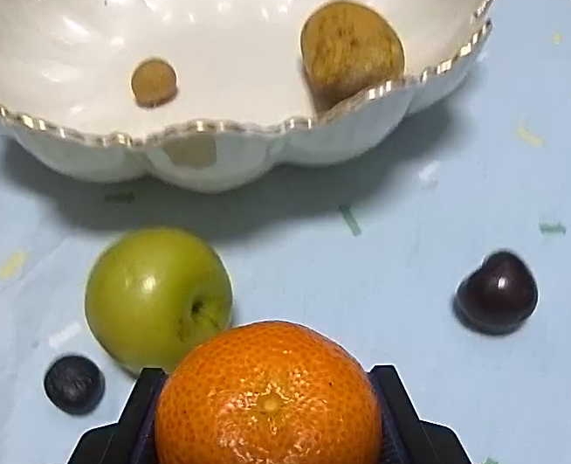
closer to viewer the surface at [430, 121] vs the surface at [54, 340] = surface at [54, 340]
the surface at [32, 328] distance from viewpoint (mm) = 188
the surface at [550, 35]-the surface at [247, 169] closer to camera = surface at [247, 169]
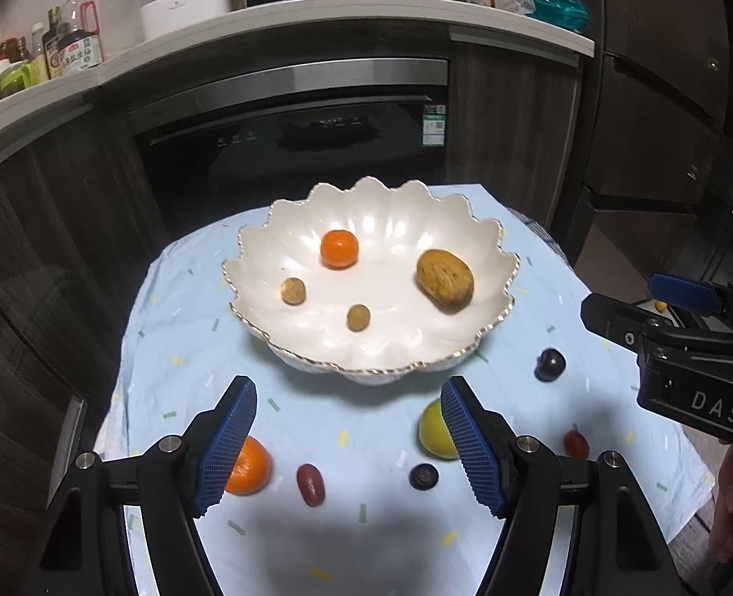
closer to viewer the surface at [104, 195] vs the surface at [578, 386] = surface at [578, 386]
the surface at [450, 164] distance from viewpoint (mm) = 587
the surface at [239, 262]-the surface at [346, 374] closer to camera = surface at [346, 374]
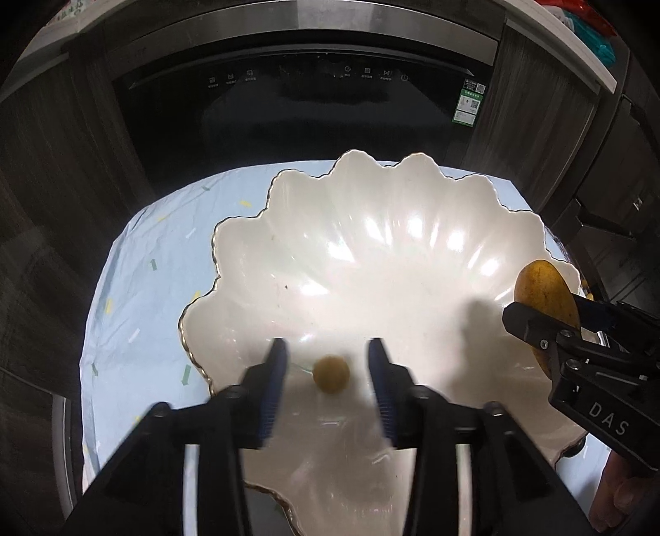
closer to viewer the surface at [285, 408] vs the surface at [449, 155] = surface at [285, 408]
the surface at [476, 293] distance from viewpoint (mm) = 194
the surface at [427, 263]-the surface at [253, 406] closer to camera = surface at [253, 406]
